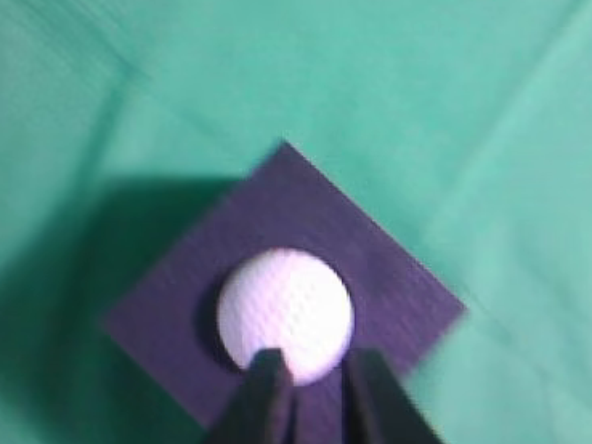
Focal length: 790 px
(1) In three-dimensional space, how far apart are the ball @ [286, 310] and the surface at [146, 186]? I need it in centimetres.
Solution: 12.5 cm
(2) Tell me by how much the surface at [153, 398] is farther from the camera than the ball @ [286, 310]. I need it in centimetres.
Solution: 9.2 cm
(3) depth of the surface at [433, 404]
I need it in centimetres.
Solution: 32.1 cm
